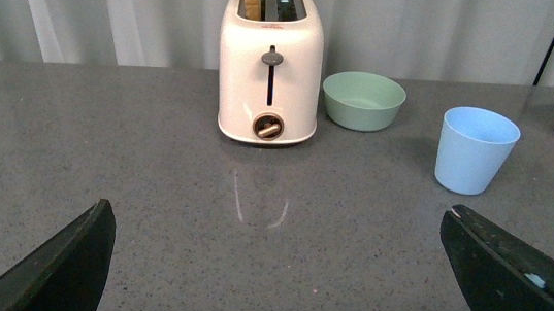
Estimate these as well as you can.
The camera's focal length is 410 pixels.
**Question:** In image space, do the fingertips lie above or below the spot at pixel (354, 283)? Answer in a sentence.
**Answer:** In the picture, the fingertips are above the spot at pixel (354, 283).

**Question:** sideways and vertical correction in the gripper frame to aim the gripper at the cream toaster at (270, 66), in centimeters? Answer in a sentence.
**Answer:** The in-plane displacement from the gripper axis to the cream toaster at (270, 66) amounts to 3.0 cm right and 10.5 cm down.

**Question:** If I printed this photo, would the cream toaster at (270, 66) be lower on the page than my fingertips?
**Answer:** No.

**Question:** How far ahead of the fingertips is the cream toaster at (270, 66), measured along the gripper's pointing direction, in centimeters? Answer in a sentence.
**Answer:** To be level with the cream toaster at (270, 66), the gripper must still advance 37.3 cm.

